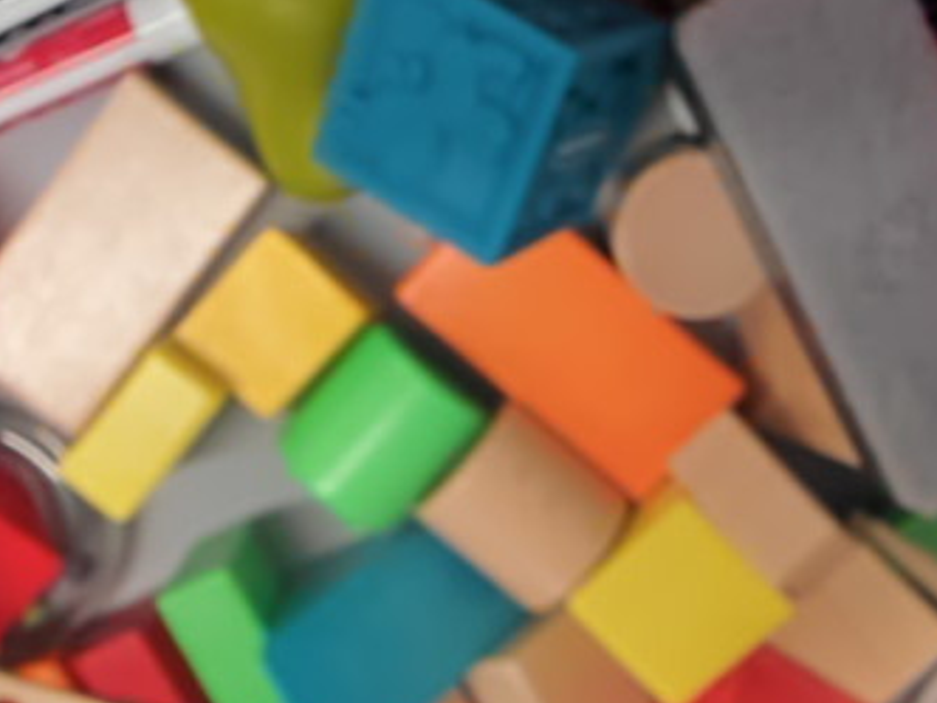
What's the plain wooden block at (148, 193)'s width?
Answer:
I'd estimate 4.4 cm.
Longest visible extent of the plain wooden block at (148, 193)?
Answer:
I'd put the plain wooden block at (148, 193) at 8.9 cm.
Any idea how far the plain wooden block at (148, 193) is from the orange block at (548, 320)?
Answer:
About 11.2 cm.
